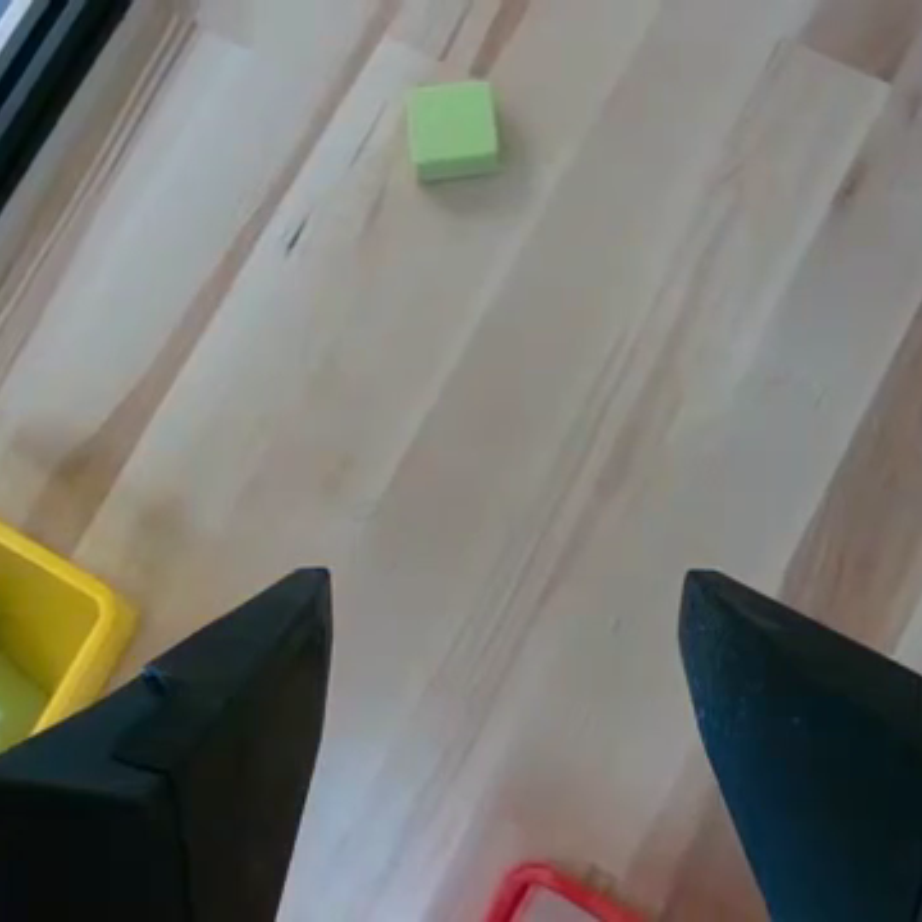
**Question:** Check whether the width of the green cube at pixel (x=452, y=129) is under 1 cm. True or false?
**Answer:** False.

